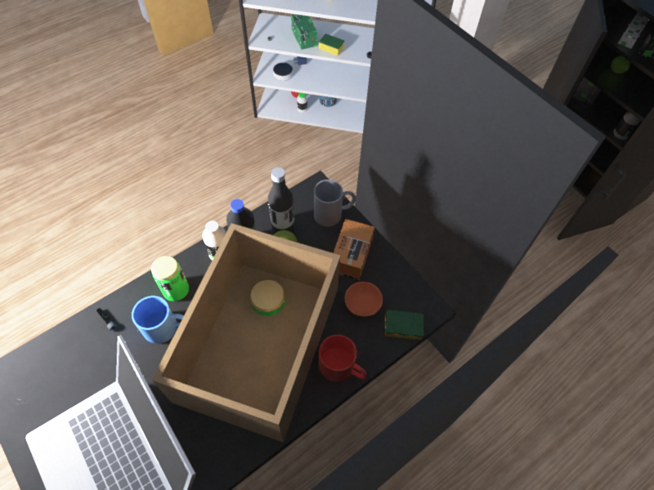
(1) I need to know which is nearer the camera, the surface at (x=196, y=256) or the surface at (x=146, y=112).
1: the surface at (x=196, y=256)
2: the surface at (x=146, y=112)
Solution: 1
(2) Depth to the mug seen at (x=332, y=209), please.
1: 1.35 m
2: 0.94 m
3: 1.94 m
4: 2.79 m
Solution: 1
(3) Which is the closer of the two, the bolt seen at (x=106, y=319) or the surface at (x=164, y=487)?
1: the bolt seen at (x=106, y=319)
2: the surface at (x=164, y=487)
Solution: 2
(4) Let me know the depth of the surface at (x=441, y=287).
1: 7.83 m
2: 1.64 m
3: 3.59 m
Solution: 2
